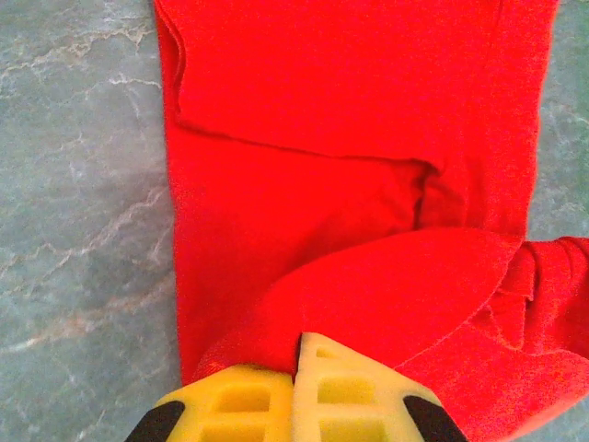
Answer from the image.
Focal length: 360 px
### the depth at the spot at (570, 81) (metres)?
It's 0.262 m away.

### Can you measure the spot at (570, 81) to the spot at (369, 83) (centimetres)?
Best guess: 18.2 cm.

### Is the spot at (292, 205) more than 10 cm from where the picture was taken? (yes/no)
yes

